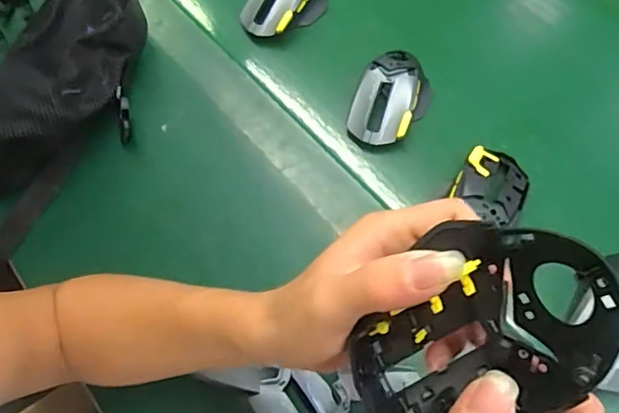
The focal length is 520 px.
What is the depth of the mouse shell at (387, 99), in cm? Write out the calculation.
Edge pixels: (387, 51), (387, 147)
Physical size: about 9.9 cm
Size in the image = 147 - 51 = 96 px
Depth = focal length * physical size / size in the image = 520 * 9.9 / 96 = 53.6 cm
